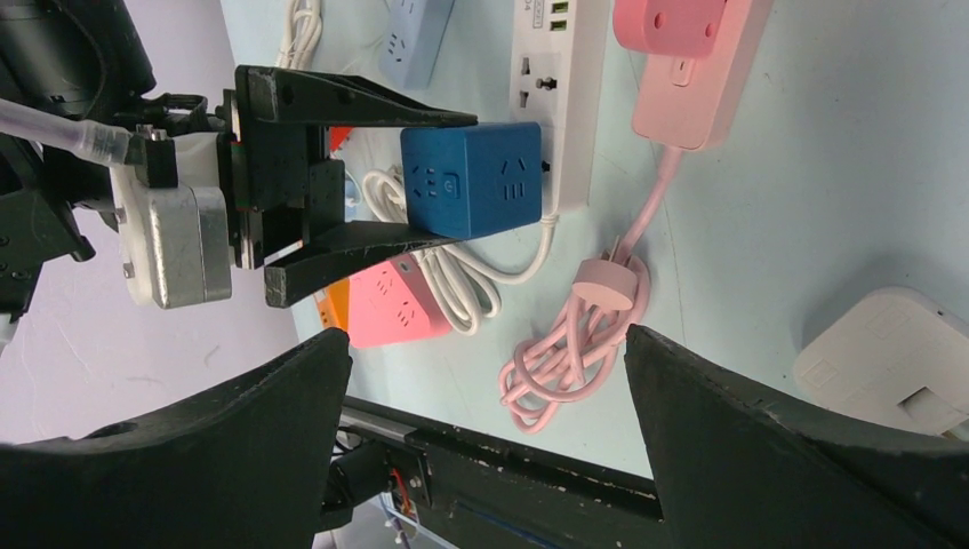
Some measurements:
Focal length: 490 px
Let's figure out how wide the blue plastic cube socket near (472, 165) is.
0.079 m
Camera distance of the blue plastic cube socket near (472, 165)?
0.254 m
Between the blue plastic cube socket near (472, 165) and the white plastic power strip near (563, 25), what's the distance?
0.103 m
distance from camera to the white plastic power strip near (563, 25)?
0.280 m
